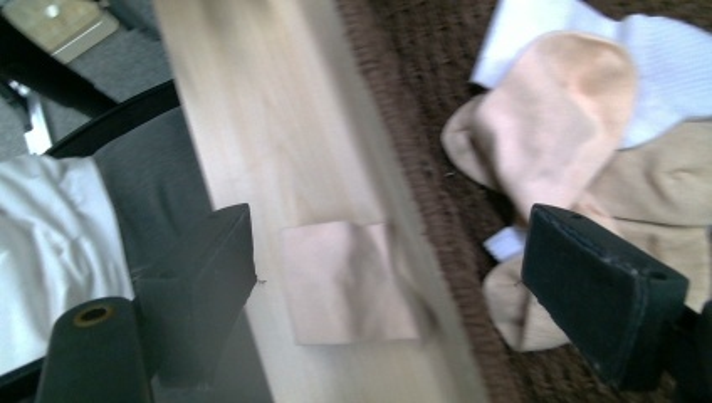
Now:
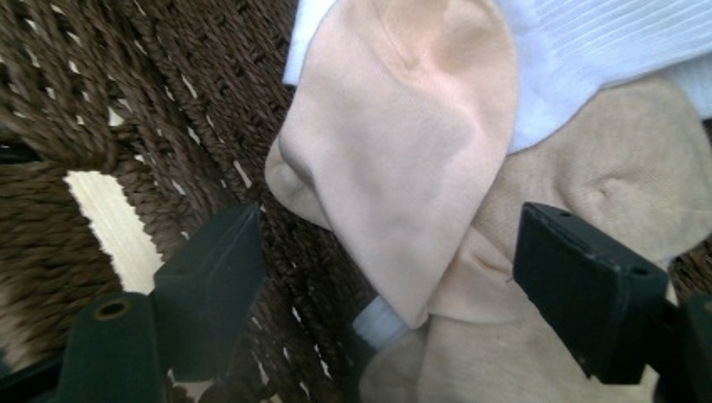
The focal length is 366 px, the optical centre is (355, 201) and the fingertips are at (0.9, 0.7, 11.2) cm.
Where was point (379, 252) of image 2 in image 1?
[530, 189]
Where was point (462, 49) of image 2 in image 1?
[601, 81]
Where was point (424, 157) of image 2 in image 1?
[569, 138]
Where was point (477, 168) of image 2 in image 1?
[599, 152]
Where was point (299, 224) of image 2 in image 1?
[455, 174]
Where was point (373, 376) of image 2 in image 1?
[497, 277]
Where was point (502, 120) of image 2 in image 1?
[618, 127]
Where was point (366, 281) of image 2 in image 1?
[509, 210]
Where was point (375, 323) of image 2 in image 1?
[503, 243]
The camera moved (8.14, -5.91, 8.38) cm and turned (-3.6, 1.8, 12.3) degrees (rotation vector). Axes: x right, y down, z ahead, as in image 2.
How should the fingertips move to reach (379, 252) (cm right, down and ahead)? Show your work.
In image 1: (530, 189)
Lens distortion: small
Without the rotation = (530, 189) rotated by (3.6, -1.8, -12.3) degrees = (508, 131)
Parallax in x = 508 - 379 = 129 px
Pixels from centre = 508 - 355 = 153 px
Depth = (focal length · move right - pixels from centre · move ahead) / parallax = (366 · 8.14 - 153 · 8.38) / 129 = (2979.24 - 1282.14) / 129 = 1697.1 / 129 = 13.2 cm
Right of the camera = (x - centre x) · depth / focal length = (379 - 355) · 13.2 / 366 = 0.9 cm
Down from the camera = (y - centre y) · depth / focal length = (252 - 201) · 13.2 / 366 = 1.8 cm
From the fingertips = (right, down, depth) - fingertips = (0.9, 1.8, 13.2) - (0.9, 0.7, 11.2) = (0.0, 1.1, 2.0) cm
Between the fingers? no
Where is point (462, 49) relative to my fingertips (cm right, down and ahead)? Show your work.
In image 1: (601, 81)
Lens distortion: small
Without the rotation = (601, 81) rotated by (3.6, -1.8, -12.3) degrees = (557, 8)
Parallax in x = 557 - 462 = 95 px
Pixels from centre = 557 - 355 = 202 px
Depth = (focal length · move right - pixels from centre · move ahead) / parallax = (366 · 8.14 - 202 · 8.38) / 95 = (2979.24 - 1692.76) / 95 = 1286.48 / 95 = 13.5 cm
Right of the camera = (x - centre x) · depth / focal length = (462 - 355) · 13.5 / 366 = 3.9 cm
Down from the camera = (y - centre y) · depth / focal length = (49 - 201) · 13.5 / 366 = -5.6 cm
From the fingertips = (right, down, depth) - fingertips = (3.9, -5.6, 13.5) - (0.9, 0.7, 11.2) = (3.0, -6.3, 2.3) cm
Between the fingers? no
